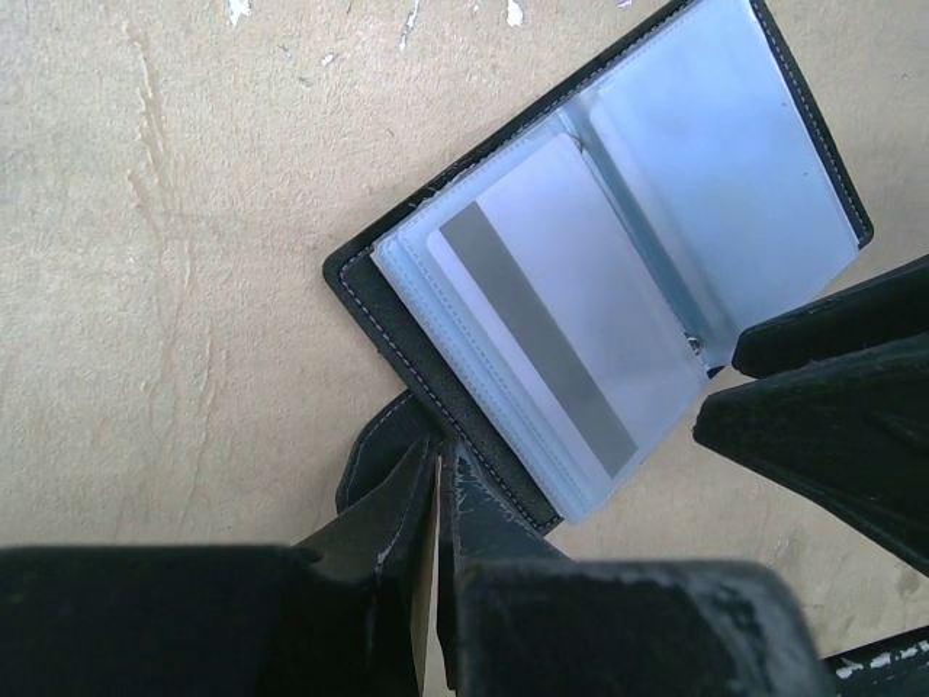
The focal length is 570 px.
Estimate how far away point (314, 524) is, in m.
0.154
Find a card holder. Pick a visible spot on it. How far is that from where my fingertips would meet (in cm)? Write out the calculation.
Where the fingertips would meet: pixel (440, 448), depth ≈ 14.8 cm
Card holder: pixel (588, 265), depth ≈ 15.7 cm
Forward = object depth − fingertip depth = 15.7 − 14.8 = 0.9 cm
Right of the fingertips ≈ 4.1 cm
Down from the fingertips ≈ -4.9 cm
Straight-line distance = √(forward² + right² + down²) = √(0.9² + 4.1² + (-4.9)²) = 6.5 cm
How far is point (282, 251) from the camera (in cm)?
14.3
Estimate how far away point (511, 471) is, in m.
0.159
